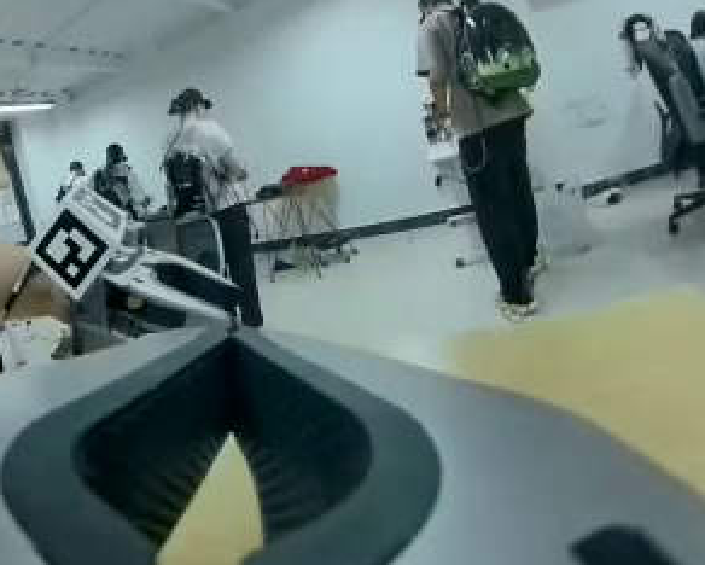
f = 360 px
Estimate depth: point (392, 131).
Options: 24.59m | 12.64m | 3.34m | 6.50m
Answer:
3.34m
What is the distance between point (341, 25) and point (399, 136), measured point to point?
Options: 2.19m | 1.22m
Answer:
1.22m
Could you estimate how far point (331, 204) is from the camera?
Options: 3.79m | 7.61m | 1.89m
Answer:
3.79m
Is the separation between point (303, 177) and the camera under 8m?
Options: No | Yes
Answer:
Yes
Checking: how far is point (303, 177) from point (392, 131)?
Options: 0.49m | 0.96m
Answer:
0.96m
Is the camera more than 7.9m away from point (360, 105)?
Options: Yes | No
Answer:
No
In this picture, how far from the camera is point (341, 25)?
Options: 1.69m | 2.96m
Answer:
2.96m
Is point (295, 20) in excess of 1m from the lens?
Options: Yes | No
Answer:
Yes
